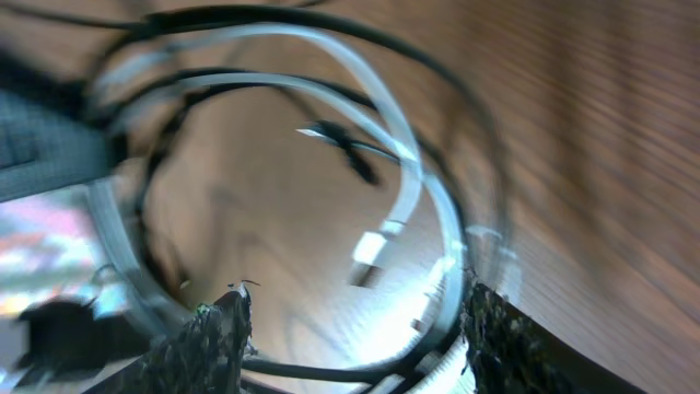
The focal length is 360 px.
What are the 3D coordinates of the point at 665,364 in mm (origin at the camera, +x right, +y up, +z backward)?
(176, -94, -195)

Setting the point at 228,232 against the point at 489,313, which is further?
the point at 228,232

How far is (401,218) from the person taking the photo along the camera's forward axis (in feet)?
0.998

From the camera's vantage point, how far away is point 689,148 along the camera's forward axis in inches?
7.84

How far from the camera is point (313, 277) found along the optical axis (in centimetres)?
35.7

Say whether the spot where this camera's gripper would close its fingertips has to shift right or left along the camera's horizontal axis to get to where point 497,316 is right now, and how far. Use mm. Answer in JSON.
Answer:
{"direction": "right", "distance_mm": 33}

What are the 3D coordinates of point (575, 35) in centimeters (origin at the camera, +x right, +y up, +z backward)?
(15.7, 10.9, -24.0)

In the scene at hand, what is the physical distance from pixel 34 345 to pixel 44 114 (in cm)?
42.4

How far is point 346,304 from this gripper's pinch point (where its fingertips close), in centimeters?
24.3

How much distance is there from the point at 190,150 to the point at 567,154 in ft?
1.588

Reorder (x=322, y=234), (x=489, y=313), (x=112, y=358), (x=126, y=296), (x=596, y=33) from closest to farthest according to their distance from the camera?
(x=489, y=313) → (x=596, y=33) → (x=322, y=234) → (x=112, y=358) → (x=126, y=296)

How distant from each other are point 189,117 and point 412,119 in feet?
1.264

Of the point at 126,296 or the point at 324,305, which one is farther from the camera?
the point at 126,296

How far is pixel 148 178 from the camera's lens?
61.0 cm

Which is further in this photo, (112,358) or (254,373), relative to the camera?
(112,358)

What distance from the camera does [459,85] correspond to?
0.939 feet

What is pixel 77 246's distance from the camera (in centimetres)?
97.5

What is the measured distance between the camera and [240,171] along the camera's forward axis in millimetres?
451

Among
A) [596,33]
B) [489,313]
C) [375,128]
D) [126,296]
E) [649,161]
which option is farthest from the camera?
[126,296]

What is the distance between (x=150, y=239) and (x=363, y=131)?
0.436 meters

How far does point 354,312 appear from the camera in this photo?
322 mm

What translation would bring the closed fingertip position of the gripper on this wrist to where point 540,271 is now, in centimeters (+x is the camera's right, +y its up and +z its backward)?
(13.0, -1.7, -14.2)

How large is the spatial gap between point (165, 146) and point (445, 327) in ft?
1.712

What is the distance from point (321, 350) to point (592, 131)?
11.33 inches

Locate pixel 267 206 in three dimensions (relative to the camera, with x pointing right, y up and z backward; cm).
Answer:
(-9.2, -1.3, -41.2)

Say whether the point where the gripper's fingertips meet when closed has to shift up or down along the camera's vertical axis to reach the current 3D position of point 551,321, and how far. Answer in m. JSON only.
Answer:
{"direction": "down", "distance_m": 0.047}

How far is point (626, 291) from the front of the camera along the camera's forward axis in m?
0.208
